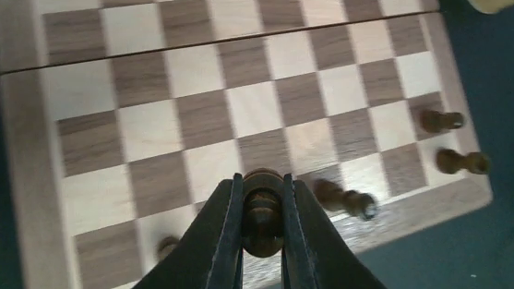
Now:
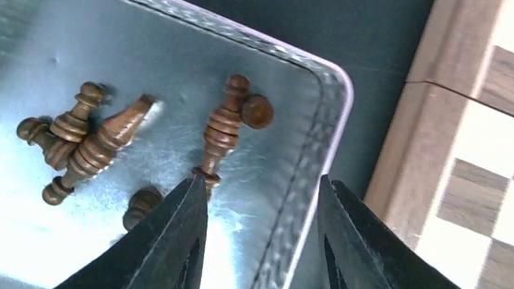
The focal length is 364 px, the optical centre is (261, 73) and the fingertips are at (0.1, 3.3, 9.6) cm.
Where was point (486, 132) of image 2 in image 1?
[72, 85]
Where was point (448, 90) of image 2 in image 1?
[16, 72]
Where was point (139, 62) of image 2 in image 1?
out of view
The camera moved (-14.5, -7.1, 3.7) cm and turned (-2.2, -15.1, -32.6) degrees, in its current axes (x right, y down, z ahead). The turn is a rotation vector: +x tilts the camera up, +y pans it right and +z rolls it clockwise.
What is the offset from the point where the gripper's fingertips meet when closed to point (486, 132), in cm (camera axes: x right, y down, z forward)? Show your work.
Match in image 1: (72, 85)
Lens distortion: small
Corrected for the turn = (72, 85) rotated by (2.2, 15.1, 32.6) degrees = (201, 1)
Parallax in x = 201 − 486 = -285 px
Pixels from centre = 201 − 261 = -60 px
Depth = (focal length × move right − pixels from centre × move ahead) / parallax = (364 × (-14.5) − (-60) × 3.7) / (-285) = (-5278 − (-222)) / (-285) = -5056 / (-285) = 17.7 cm
Right of the camera ≈ 11.1 cm
Down from the camera ≈ 2.9 cm
Offset = (right, down, depth) − fingertips = (11.1, 2.9, 17.7) − (0.1, 3.3, 9.6) = (11.0, -0.4, 8.1) cm
Between the fingers? no
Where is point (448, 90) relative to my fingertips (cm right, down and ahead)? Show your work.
Match in image 1: (16, 72)
Lens distortion: small
Corrected for the turn = (16, 72) rotated by (2.2, 15.1, 32.6) degrees = (168, -33)
Parallax in x = 168 − 448 = -280 px
Pixels from centre = 168 − 261 = -93 px
Depth = (focal length × move right − pixels from centre × move ahead) / parallax = (364 × (-14.5) − (-93) × 3.7) / (-280) = (-5278 − (-344.1)) / (-280) = -4933.9 / (-280) = 17.6 cm
Right of the camera = (x − centre x) × depth / focal length = (448 − 261) × 17.6 / 364 = 9.0 cm
Down from the camera = (y − centre y) × depth / focal length = (90 − 73) × 17.6 / 364 = 0.8 cm
Offset = (right, down, depth) − fingertips = (9.0, 0.8, 17.6) − (0.1, 3.3, 9.6) = (8.9, -2.5, 8.0) cm
Between the fingers? no
